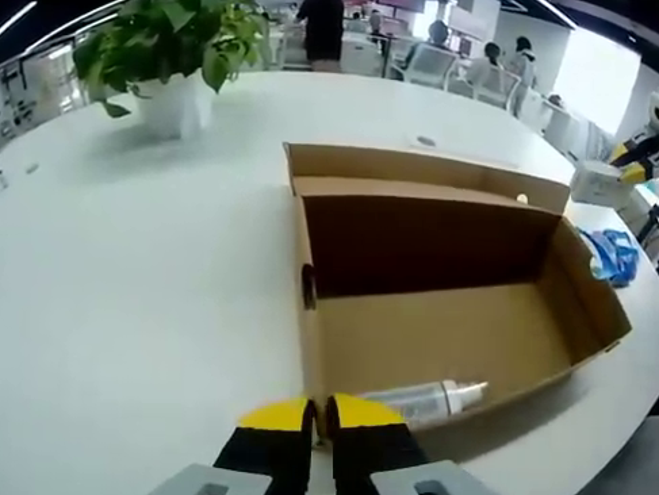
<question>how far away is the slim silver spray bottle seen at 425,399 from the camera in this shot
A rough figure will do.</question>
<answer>~16 cm</answer>
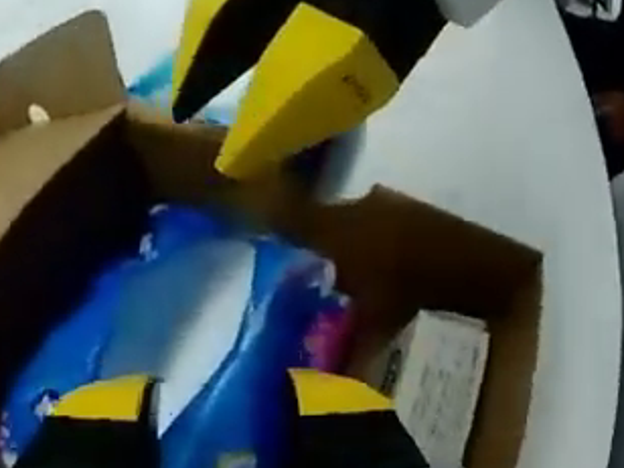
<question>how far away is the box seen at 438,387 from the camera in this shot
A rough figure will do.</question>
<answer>~12 cm</answer>
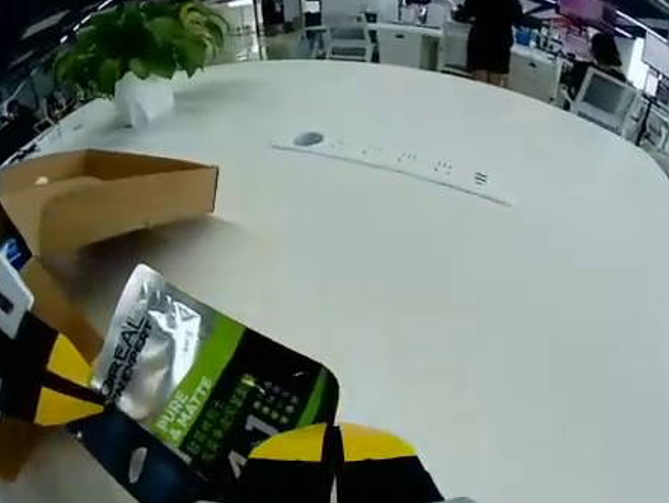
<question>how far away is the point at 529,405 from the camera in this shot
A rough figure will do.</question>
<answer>~14 cm</answer>
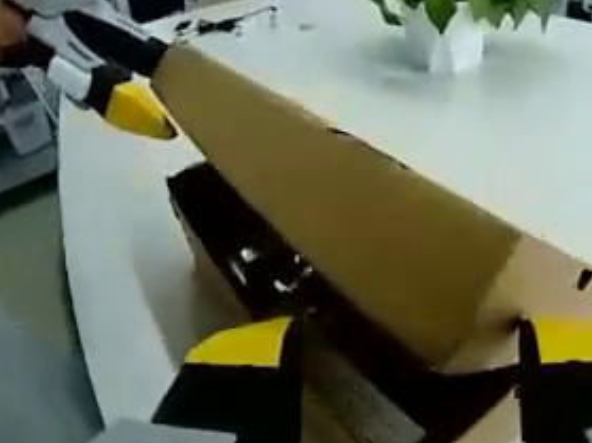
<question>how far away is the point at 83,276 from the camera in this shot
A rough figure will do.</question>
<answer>~41 cm</answer>
